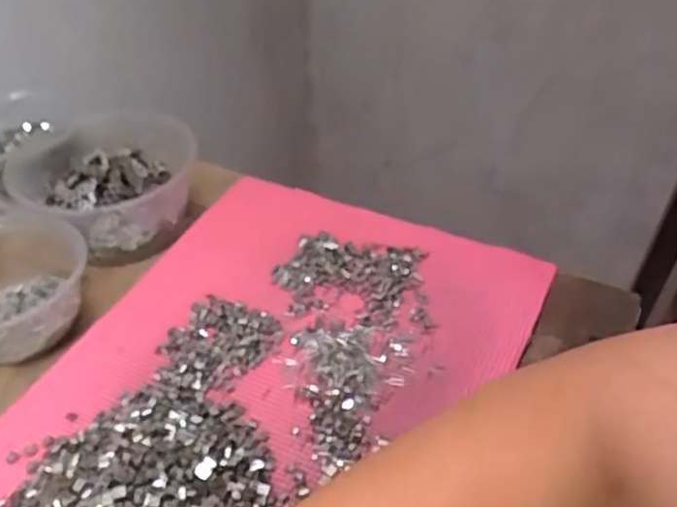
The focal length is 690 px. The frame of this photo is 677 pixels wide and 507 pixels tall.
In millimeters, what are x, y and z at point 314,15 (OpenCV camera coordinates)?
(-43, -422, 1239)

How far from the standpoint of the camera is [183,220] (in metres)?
0.566

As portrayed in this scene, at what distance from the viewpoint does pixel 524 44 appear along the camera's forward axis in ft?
3.541

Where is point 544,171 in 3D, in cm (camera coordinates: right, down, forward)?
(34.5, -13.7, 116.5)

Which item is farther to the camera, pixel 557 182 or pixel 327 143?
pixel 327 143

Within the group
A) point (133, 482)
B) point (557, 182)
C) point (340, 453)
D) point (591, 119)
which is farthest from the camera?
point (557, 182)

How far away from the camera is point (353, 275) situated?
0.505m

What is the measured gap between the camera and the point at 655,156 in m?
1.129

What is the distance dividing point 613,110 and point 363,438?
0.839m

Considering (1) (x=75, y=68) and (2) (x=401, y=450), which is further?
(1) (x=75, y=68)

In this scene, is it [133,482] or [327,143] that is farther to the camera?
[327,143]

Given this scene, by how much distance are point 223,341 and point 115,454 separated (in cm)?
11.0

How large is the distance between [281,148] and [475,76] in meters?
0.457

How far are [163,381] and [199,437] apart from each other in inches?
2.58

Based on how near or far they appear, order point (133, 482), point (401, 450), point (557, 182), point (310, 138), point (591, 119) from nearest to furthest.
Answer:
point (401, 450)
point (133, 482)
point (591, 119)
point (557, 182)
point (310, 138)

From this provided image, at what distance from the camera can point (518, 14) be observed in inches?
39.30

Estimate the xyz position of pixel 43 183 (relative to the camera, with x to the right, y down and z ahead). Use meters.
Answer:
(-0.243, -0.058, 0.570)

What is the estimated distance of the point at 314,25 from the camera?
4.119 ft

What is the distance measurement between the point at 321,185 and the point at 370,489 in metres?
1.368

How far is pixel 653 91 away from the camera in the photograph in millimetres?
1055

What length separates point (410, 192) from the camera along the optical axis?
167.3 centimetres

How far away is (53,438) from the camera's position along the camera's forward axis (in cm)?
40.9

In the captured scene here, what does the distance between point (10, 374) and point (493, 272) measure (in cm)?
34.9
